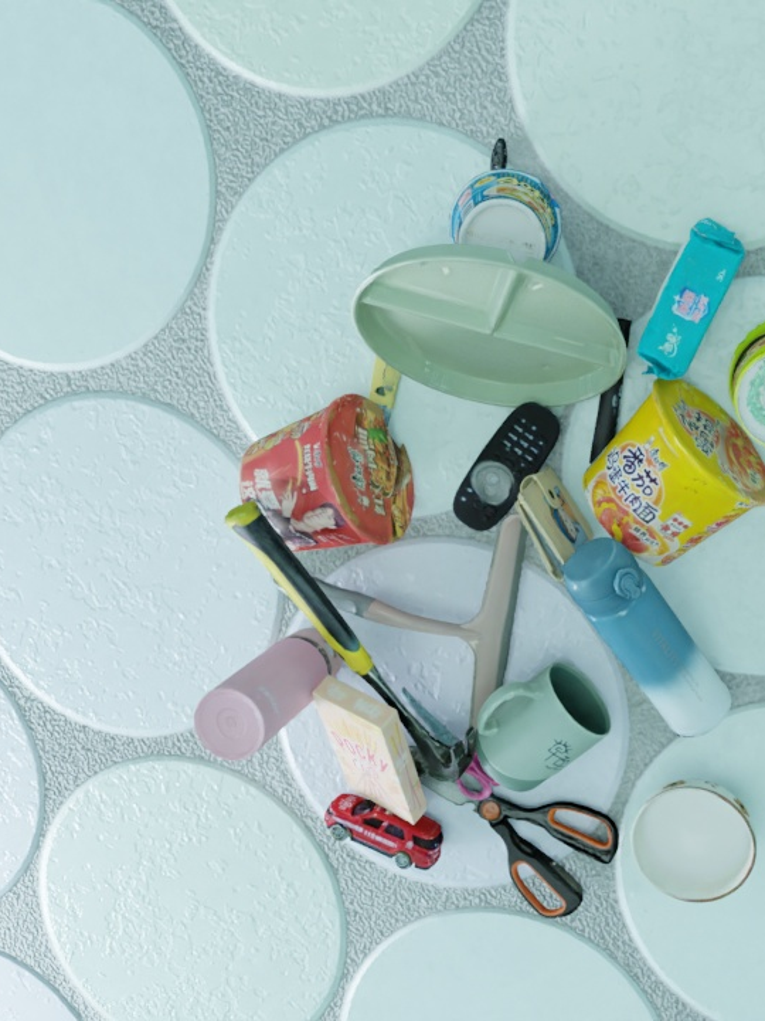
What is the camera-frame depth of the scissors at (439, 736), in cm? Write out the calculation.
Edges: (408, 687), (475, 801)
Physical span parallel to the image plane ≈ 12.7 cm
Span in pixels = √((475 - 408)² + (801 - 687)²) = 132 px
Focal length ≈ 1300 px
Distance = focal length × physical span / span in pixels = 1300 × 12.7 / 132 = 125.1 cm
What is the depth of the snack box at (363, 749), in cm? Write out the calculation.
Edges: (345, 683), (402, 819)
Physical span parallel to the image plane ≈ 13.7 cm
Span in pixels = √((402 - 345)² + (819 - 683)²) = 147 px
Distance = focal length × physical span / span in pixels = 1300 × 13.7 / 147 = 121.2 cm
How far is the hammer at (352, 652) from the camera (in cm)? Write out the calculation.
Edges: (229, 510), (459, 775)
Physical span parallel to the image plane ≈ 31.3 cm
Span in pixels = √((459 - 229)² + (775 - 510)²) = 351 px
Distance = focal length × physical span / span in pixels = 1300 × 31.3 / 351 = 115.9 cm
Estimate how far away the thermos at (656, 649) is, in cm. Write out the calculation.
Edges: (579, 545), (712, 729)
Physical span parallel to the image plane ≈ 19.3 cm
Span in pixels = √((712 - 579)² + (729 - 545)²) = 227 px
Distance = focal length × physical span / span in pixels = 1300 × 19.3 / 227 = 110.5 cm
